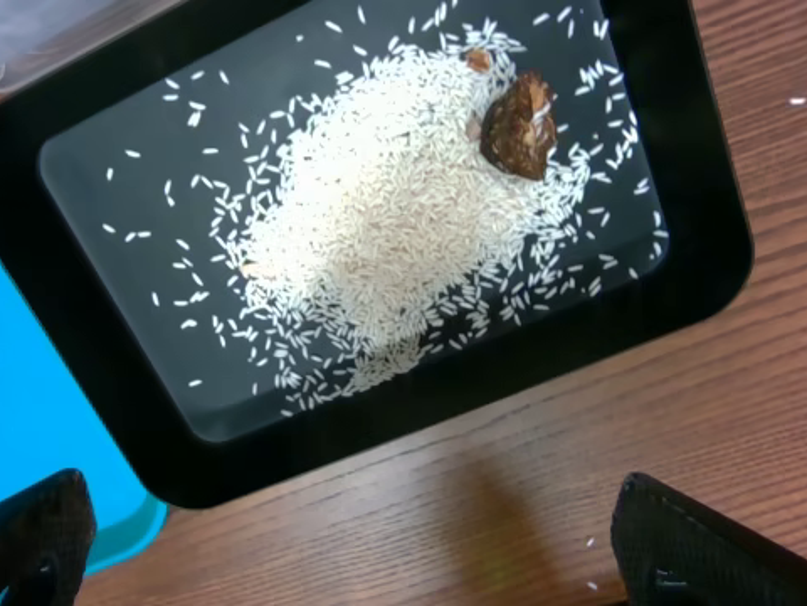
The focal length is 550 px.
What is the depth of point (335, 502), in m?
0.290
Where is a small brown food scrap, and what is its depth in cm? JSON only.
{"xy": [516, 125], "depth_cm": 20.4}
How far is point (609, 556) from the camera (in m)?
0.293
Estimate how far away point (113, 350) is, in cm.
25.4
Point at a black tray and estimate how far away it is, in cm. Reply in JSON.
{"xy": [195, 470], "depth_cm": 26.7}
